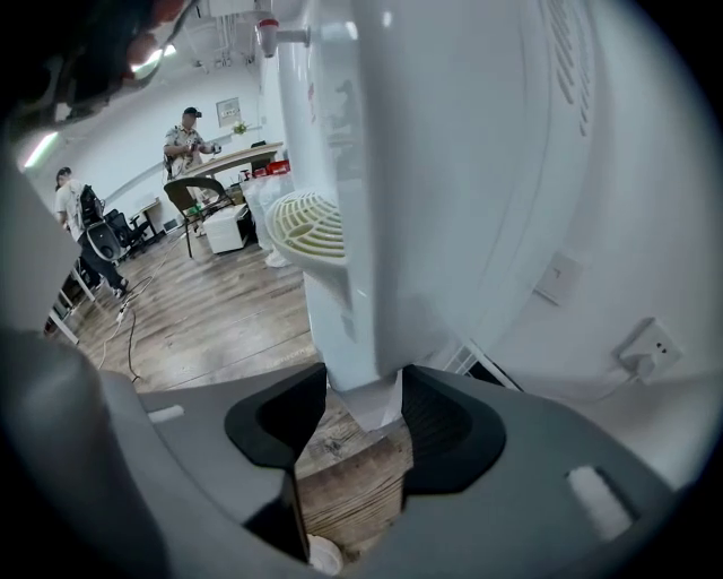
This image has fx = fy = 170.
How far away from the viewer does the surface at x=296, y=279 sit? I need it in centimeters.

76.5 centimeters

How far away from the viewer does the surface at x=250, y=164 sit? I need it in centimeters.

253.3 centimeters

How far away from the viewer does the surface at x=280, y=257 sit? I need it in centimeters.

86.6 centimeters

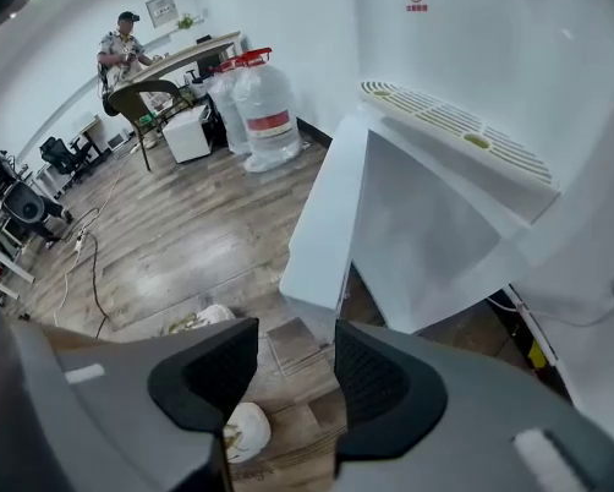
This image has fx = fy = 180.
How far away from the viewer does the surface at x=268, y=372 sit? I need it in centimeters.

38.3 centimeters

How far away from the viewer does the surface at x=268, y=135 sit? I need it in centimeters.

71.1 centimeters

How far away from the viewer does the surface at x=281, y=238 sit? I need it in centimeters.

59.3 centimeters

